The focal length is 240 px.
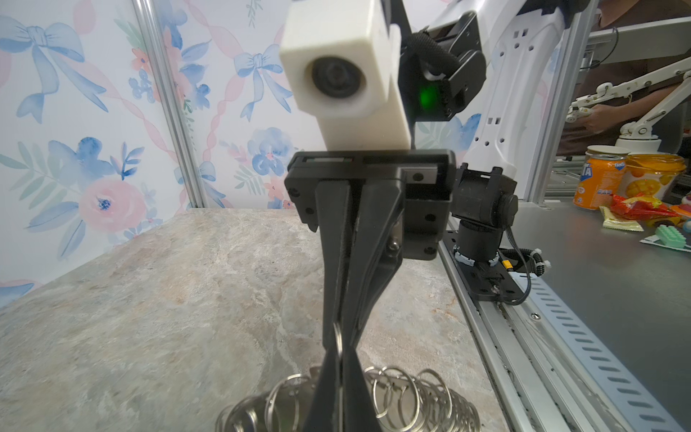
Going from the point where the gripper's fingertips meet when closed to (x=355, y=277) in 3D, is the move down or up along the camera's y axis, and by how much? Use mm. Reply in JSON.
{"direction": "up", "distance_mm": 26}

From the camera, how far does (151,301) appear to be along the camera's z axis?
37.9cm

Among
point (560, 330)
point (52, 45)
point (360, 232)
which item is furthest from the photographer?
point (52, 45)

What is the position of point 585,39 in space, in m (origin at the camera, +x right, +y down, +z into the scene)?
(0.528, -0.365, 0.518)

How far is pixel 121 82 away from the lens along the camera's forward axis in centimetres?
58.8

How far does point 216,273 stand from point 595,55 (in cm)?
112.8

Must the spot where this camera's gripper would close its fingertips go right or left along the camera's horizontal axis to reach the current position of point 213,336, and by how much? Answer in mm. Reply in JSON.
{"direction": "left", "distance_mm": 162}

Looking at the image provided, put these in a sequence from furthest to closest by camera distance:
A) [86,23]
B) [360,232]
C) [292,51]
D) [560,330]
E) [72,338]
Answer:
[86,23], [72,338], [560,330], [360,232], [292,51]

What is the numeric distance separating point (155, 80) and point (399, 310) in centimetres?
83.5

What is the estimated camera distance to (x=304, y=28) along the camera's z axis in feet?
0.259

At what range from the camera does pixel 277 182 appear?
2.511 ft

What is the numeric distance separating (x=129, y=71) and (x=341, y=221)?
79.6 cm

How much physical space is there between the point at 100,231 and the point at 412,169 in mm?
718

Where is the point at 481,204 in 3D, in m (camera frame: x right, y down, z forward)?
(0.203, -0.022, 0.346)

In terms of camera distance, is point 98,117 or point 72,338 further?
point 98,117

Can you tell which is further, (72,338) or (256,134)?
(256,134)

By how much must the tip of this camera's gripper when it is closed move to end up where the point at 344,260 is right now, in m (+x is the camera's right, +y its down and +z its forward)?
(0.003, -0.033, 0.027)

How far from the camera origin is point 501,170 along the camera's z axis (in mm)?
334

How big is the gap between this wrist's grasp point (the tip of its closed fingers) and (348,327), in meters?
0.014

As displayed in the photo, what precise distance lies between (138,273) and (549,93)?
0.955 m

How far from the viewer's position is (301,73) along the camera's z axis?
90 millimetres

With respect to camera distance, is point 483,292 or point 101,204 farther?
point 101,204

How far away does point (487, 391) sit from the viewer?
9.33 inches

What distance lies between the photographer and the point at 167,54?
2.201 ft

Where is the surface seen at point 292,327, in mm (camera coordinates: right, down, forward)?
(-62, 131, 319)

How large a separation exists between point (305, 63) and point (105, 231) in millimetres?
715

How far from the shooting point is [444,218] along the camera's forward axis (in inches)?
5.75
